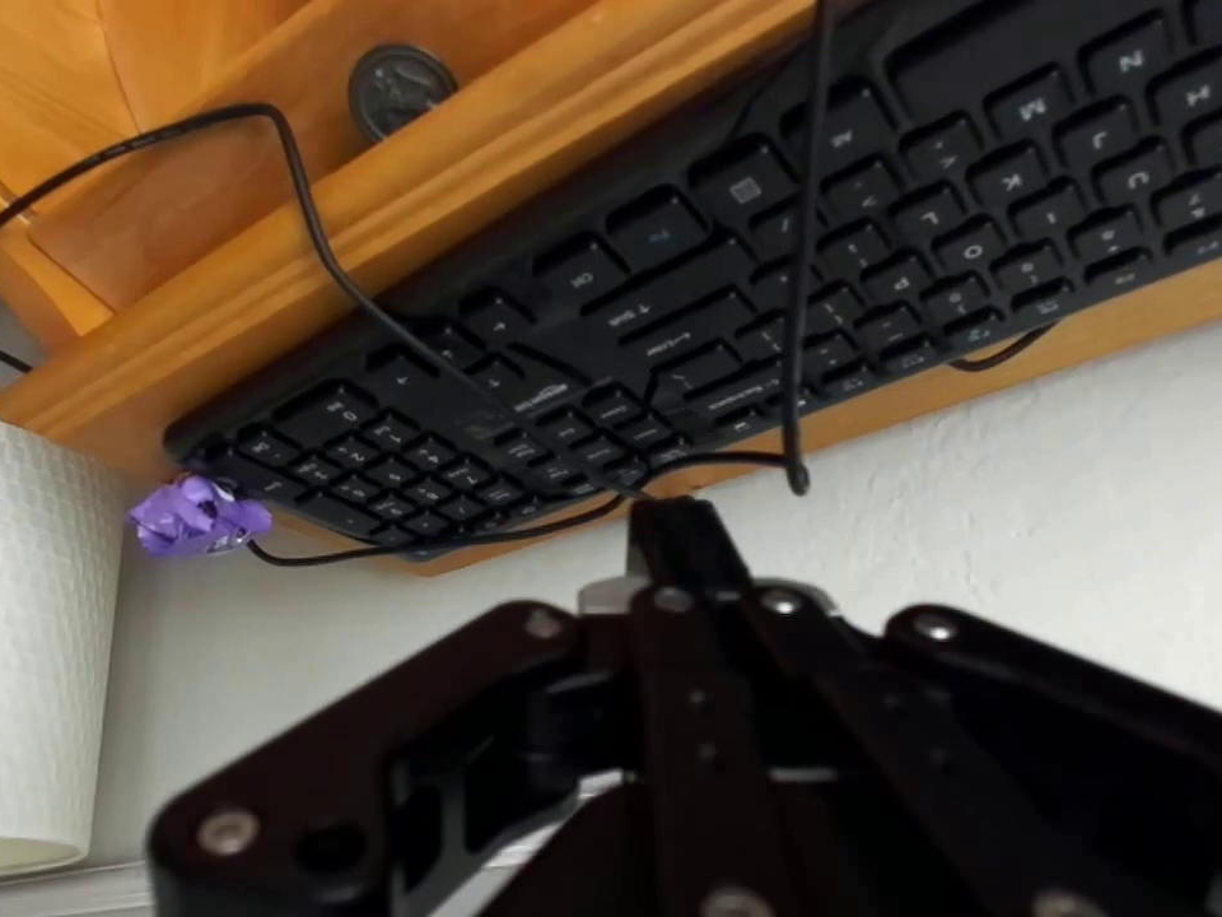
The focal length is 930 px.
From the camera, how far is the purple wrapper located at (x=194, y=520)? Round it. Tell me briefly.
Estimated at 13 inches.

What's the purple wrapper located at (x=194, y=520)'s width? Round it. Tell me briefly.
roughly 1 inch

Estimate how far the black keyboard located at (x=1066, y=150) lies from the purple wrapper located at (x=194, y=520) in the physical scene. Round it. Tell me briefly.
Close to 11 inches.

